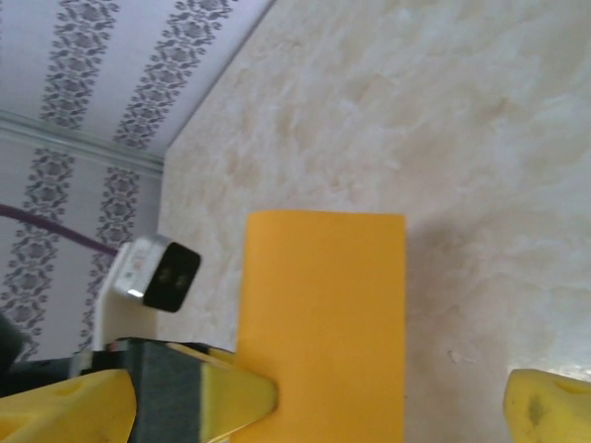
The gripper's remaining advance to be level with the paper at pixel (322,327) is 3.7 inches.
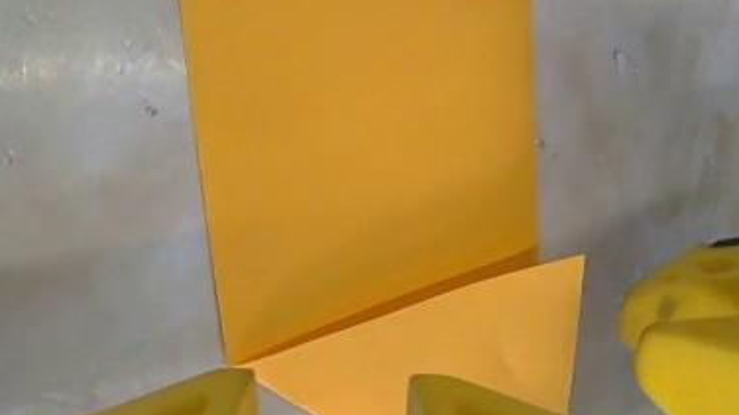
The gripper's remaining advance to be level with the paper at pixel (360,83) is 3.4 inches.
